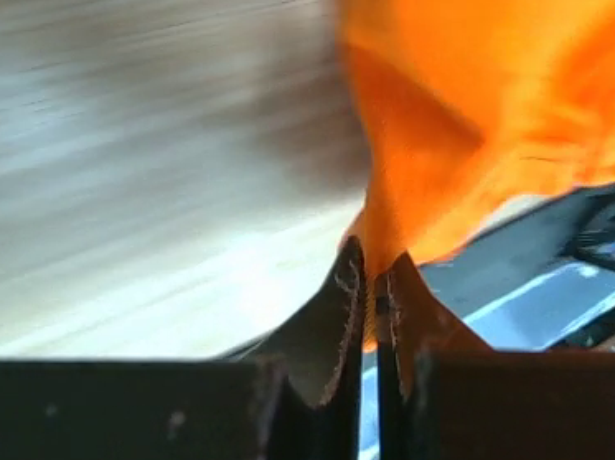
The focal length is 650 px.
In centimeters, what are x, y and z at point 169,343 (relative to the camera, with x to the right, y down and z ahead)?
(-4.0, 3.3, 19.8)

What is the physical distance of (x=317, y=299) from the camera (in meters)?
0.108

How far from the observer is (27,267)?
13.1 centimetres

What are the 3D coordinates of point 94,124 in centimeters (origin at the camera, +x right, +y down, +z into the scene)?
(-3.4, -1.7, 10.7)

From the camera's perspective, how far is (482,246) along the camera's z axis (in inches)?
10.97

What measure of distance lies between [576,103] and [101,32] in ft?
0.426

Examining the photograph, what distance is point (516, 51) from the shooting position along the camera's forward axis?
0.142 m

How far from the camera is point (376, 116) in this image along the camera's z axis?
0.453 ft

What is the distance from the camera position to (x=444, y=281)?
0.290 metres

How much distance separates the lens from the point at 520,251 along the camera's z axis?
1.034 ft

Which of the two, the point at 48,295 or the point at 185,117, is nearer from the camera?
the point at 185,117

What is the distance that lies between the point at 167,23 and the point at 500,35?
7.4 cm

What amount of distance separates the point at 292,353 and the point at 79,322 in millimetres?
91

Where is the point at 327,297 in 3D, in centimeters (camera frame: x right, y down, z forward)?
(0.4, 1.1, 10.8)

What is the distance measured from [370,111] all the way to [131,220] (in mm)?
53

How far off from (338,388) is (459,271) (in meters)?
0.230

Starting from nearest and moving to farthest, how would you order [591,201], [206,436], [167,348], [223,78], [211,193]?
1. [206,436]
2. [223,78]
3. [211,193]
4. [167,348]
5. [591,201]

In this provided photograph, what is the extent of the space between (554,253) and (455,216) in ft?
0.676

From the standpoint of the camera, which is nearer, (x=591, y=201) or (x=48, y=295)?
(x=48, y=295)

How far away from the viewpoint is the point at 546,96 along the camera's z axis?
16.2cm

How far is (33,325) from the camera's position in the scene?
5.96 inches

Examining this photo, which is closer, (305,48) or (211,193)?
(305,48)

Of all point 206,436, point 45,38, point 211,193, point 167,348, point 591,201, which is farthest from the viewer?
point 591,201
